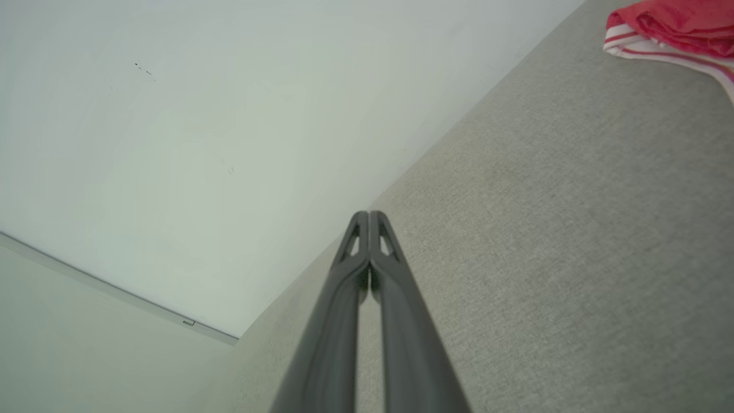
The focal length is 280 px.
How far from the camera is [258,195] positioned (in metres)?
0.724

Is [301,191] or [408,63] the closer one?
[408,63]

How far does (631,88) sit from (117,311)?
1312 mm

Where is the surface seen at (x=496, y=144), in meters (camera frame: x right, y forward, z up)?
(0.142, 0.301, 0.061)

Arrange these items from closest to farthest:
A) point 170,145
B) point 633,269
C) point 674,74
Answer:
point 633,269
point 674,74
point 170,145

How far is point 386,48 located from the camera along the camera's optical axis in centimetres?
54.0

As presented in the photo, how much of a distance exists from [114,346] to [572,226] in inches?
47.18

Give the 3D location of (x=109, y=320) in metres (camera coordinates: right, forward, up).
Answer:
(-0.818, 0.861, -0.384)

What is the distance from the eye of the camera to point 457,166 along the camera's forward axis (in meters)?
0.340

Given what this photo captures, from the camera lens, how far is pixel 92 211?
76.6 centimetres

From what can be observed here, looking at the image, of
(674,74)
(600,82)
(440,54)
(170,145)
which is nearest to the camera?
(674,74)

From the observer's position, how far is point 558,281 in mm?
173

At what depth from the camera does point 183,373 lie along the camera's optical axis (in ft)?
2.978

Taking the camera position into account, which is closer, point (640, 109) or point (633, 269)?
point (633, 269)

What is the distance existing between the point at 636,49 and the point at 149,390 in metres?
1.278

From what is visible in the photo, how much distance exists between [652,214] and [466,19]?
49.6cm

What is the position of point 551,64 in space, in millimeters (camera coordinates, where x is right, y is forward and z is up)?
(216, 317, 158)

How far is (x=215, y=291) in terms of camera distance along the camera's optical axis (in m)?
0.928

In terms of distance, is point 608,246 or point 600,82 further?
point 600,82

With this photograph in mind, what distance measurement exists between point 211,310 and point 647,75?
119.6 cm

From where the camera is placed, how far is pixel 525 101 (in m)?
0.311

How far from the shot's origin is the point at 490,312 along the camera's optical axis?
0.642 feet

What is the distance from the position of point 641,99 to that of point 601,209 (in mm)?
97
